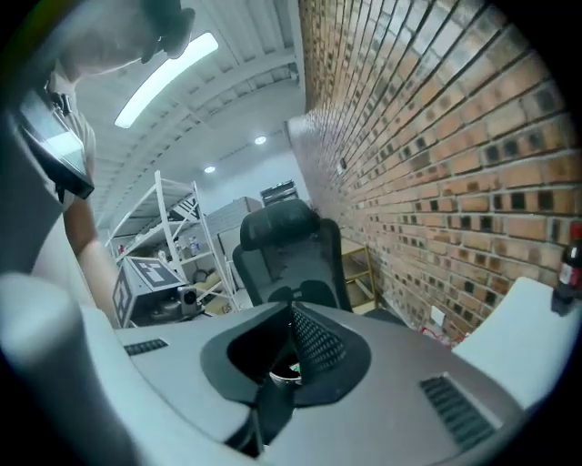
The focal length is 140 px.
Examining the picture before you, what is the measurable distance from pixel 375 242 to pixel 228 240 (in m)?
2.73

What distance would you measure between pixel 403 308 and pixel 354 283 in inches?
31.02

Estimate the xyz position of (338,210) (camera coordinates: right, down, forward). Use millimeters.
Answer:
(699, -299, 1860)

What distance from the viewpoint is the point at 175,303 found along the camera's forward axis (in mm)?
123

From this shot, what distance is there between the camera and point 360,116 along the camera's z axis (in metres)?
0.60

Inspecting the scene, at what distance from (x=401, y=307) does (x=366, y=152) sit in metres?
1.09

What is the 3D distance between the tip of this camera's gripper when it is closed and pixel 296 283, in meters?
0.51

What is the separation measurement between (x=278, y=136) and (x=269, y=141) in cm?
33.7

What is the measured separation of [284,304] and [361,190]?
1.15 meters

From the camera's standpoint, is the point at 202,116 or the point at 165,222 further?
the point at 202,116

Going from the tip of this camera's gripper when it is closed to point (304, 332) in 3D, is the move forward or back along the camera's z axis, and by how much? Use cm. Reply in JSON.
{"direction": "back", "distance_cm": 2.1}

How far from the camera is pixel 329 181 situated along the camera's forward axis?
1813 mm

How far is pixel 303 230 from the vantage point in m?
0.57

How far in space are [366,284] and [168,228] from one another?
6.823ft

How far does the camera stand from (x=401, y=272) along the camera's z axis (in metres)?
0.72

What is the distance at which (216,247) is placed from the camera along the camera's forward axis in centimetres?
288.2

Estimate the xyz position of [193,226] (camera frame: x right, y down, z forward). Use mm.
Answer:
(-1342, -79, 1692)

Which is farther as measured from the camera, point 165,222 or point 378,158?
point 165,222

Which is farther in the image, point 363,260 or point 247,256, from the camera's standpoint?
point 363,260

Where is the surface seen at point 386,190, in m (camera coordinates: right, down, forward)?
(0.562, -0.239, 0.683)

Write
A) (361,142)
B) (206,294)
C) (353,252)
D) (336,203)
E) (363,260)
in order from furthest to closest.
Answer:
(336,203) > (206,294) > (363,260) > (353,252) > (361,142)

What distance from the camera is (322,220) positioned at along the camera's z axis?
1.953 ft

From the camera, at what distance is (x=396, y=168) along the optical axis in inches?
20.98

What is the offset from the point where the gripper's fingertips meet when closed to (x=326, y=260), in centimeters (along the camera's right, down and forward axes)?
(17.0, 7.2, 46.7)

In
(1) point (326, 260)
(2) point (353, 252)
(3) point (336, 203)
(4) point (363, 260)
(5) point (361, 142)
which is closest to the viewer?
(1) point (326, 260)

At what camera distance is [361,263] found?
1.22m

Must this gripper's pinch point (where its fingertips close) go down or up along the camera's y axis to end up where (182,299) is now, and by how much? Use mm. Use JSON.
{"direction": "down", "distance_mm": 29}
